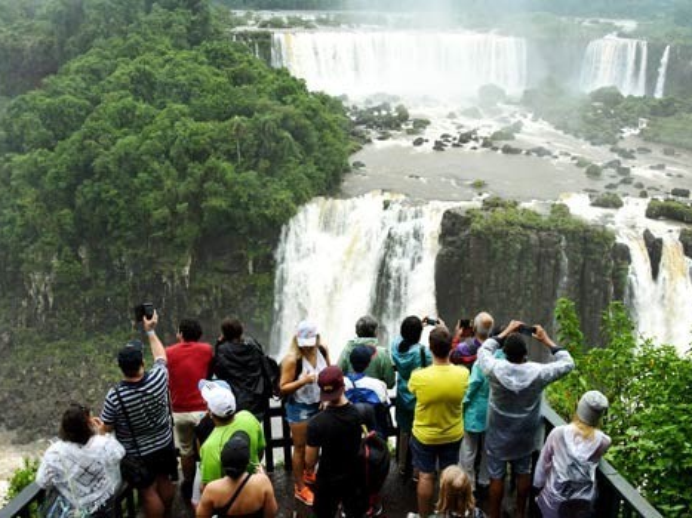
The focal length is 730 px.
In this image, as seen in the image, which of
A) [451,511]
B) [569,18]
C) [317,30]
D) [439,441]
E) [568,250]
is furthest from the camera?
[569,18]

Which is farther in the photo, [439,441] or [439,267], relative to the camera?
[439,267]

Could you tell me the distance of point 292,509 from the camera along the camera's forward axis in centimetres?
620

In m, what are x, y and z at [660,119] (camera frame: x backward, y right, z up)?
(-32.83, 14.38, 6.41)

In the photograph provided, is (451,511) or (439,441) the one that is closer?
(451,511)

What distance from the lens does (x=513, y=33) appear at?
146 ft

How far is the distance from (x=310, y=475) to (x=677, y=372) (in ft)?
10.9

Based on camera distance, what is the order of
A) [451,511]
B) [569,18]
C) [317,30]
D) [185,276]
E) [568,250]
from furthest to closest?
1. [569,18]
2. [317,30]
3. [185,276]
4. [568,250]
5. [451,511]

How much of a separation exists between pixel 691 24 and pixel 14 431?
46.2m

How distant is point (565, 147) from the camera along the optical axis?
30652 millimetres

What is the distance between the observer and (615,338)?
7.78 meters

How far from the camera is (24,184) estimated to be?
84.1 feet

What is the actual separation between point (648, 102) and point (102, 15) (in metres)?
26.1

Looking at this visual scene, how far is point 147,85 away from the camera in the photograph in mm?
29034

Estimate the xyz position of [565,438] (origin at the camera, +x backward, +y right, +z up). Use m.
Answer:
(-4.76, 1.45, -1.19)

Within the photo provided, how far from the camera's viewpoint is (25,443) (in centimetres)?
2048

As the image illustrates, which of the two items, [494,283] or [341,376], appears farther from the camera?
[494,283]

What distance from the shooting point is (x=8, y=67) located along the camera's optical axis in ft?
121

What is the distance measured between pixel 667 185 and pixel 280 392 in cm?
2304

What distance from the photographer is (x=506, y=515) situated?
5863 mm

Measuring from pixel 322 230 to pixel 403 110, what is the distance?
1300cm

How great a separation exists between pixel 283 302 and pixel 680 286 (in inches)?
475

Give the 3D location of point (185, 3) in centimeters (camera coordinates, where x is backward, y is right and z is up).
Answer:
(-3636, -783, 1254)
